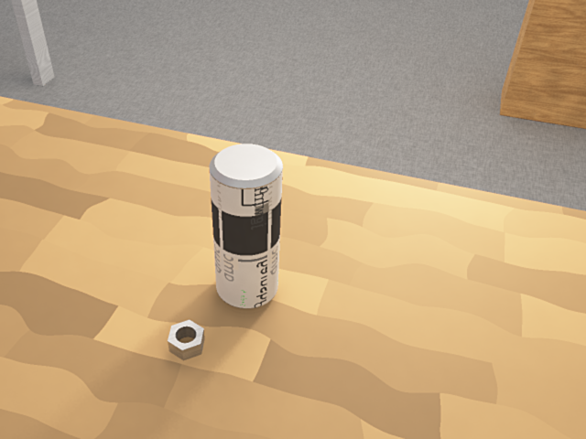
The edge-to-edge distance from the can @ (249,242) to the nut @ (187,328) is 1.5 in.
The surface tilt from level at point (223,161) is 0°.
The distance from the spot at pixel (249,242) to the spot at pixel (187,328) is 3.5 in.
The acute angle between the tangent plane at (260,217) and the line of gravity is 0°.
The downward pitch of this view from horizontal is 41°.
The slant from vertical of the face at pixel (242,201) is 0°.
